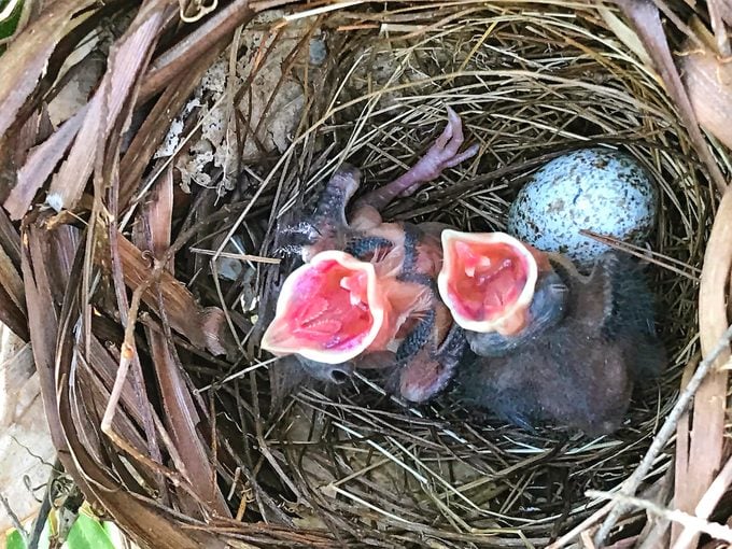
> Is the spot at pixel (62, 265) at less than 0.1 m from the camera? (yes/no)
no
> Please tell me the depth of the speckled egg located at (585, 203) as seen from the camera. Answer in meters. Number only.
0.199
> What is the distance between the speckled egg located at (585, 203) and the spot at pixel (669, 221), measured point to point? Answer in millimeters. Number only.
20
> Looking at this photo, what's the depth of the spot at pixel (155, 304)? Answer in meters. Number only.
0.196
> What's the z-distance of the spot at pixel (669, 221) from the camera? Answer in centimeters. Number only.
21.0
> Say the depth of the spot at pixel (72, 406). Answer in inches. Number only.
7.4
